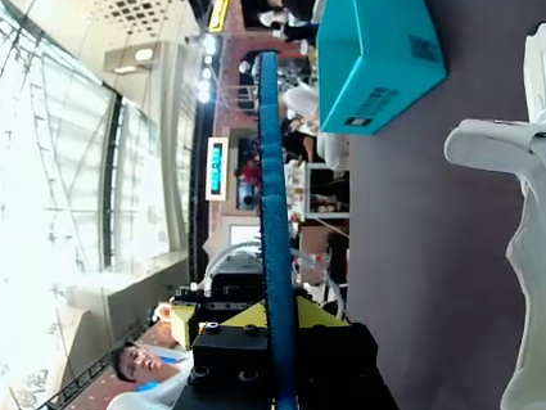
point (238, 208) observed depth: 674.0 centimeters
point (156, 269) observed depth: 603.0 centimeters
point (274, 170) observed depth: 8.5 centimeters
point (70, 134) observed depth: 426.4 centimeters
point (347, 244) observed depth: 256.8 centimeters
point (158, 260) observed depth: 634.3 centimeters
